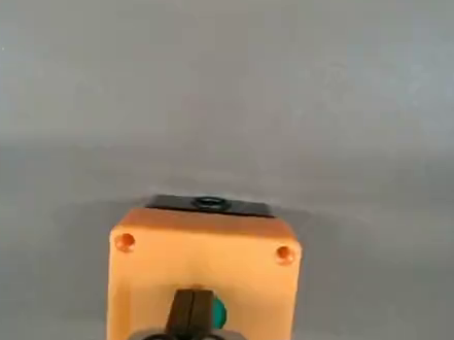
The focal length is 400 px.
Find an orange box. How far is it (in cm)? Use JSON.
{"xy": [243, 258], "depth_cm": 15.9}
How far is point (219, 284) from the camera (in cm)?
16.0
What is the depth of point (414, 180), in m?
0.232
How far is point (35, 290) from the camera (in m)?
0.245
